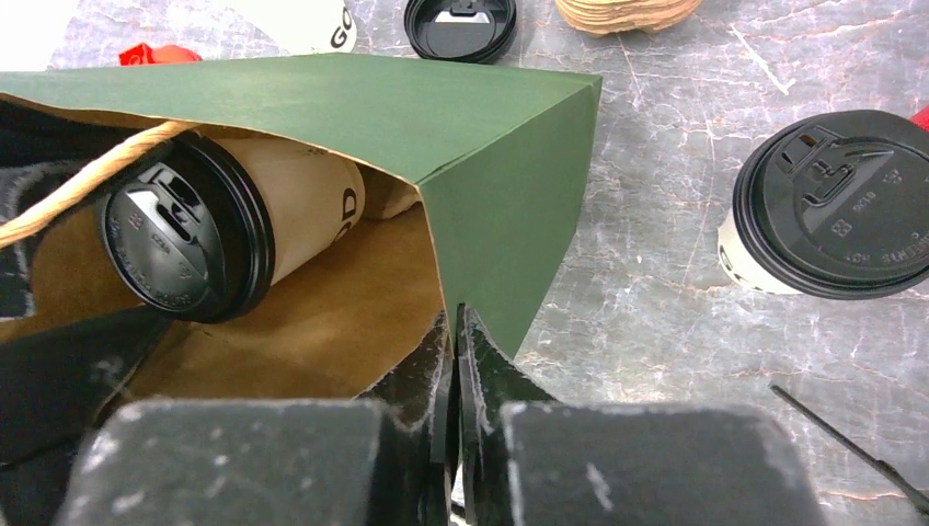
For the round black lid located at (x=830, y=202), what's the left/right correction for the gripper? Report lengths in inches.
right: 6.7

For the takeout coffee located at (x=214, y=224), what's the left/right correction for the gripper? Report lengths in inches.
left: 3.9

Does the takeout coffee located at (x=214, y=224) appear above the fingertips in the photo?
yes

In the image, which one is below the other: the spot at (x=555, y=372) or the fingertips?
the spot at (x=555, y=372)

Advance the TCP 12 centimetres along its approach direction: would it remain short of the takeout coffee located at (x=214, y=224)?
no

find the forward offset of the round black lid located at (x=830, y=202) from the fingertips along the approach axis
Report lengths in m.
0.076

